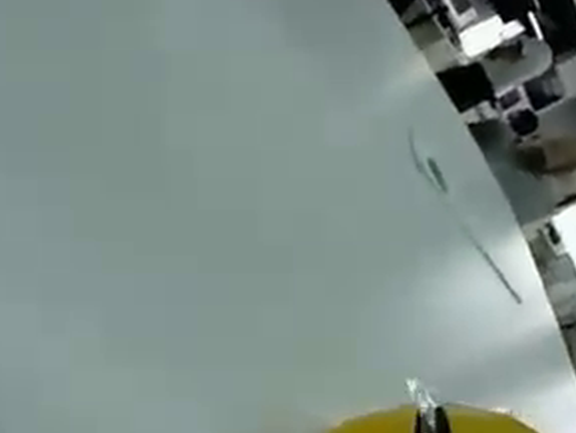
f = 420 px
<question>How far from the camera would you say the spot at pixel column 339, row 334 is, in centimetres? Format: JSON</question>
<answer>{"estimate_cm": 15.4}</answer>
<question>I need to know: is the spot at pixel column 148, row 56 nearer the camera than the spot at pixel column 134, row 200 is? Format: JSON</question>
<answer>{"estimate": false}</answer>
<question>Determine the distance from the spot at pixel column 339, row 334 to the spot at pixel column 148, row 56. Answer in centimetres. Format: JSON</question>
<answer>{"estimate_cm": 12.1}</answer>
